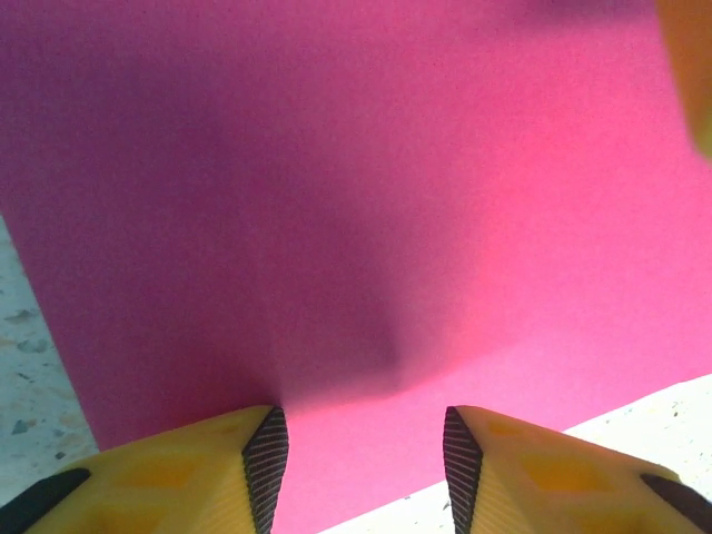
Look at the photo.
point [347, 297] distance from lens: 8.8 centimetres
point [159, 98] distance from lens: 6.5 centimetres
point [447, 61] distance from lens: 7.9 centimetres
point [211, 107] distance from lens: 6.8 centimetres
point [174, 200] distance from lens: 7.0 centimetres
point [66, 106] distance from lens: 6.1 centimetres
